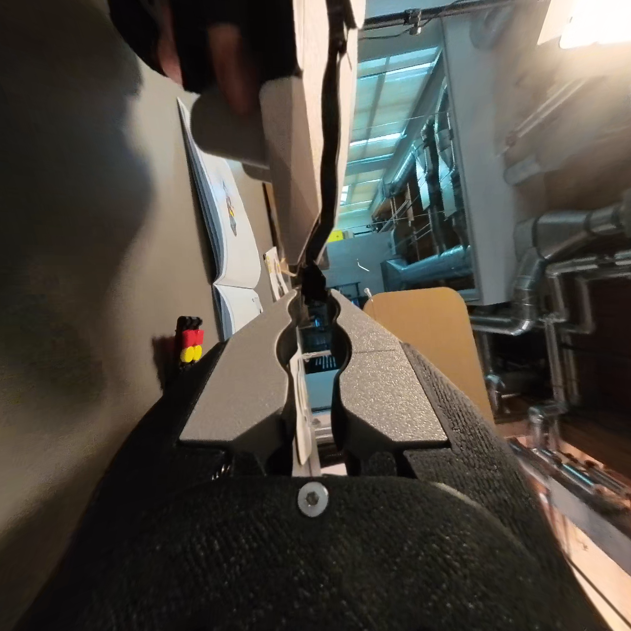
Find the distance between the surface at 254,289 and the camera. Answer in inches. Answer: That's 11.8 in.
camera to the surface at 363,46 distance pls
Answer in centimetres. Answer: I'd estimate 284.1 cm.
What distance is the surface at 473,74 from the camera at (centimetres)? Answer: I'd estimate 265.0 cm.
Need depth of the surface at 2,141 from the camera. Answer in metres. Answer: About 0.073 m from the camera.
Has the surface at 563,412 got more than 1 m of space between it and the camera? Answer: yes
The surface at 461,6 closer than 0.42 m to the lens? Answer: no
